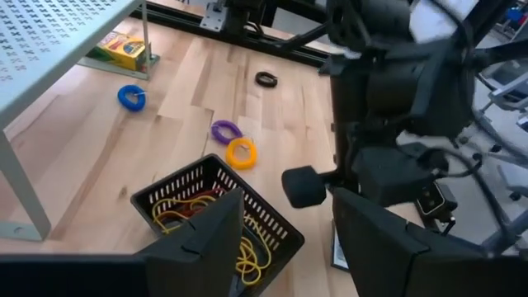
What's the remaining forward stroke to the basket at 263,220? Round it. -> 17 cm
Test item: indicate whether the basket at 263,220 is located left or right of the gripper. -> left
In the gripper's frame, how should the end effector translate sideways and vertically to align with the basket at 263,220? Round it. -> 1 cm to the left; 13 cm down
